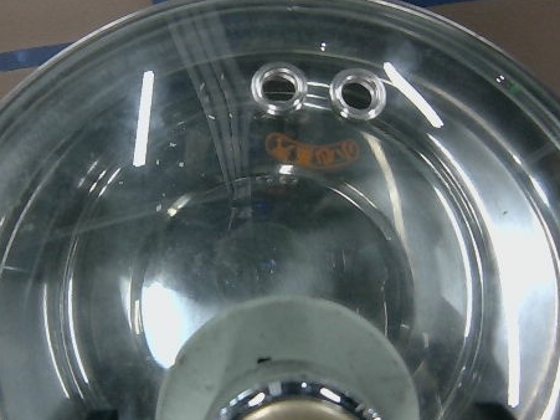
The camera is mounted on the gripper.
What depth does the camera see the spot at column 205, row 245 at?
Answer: ~0.228 metres.
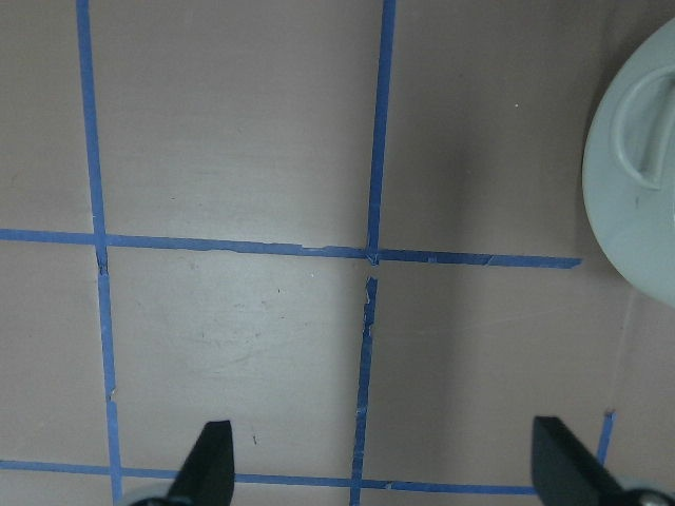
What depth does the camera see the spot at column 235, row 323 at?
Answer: ~0.445 metres.
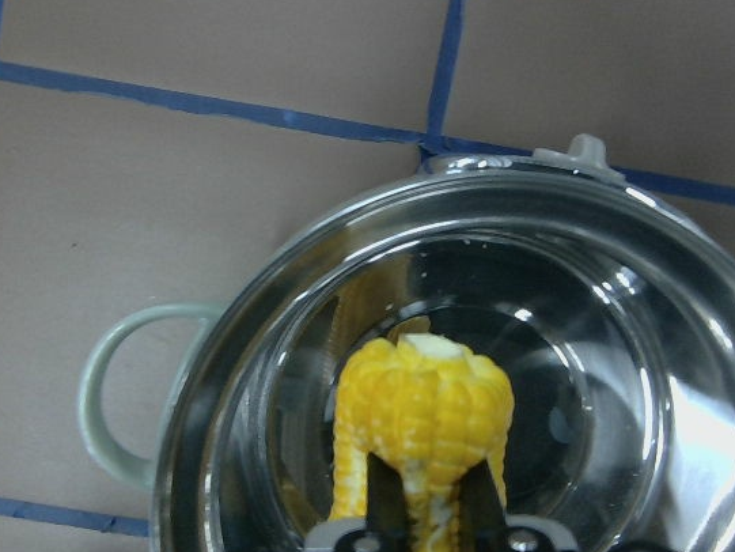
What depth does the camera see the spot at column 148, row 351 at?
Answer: ~0.350 metres.
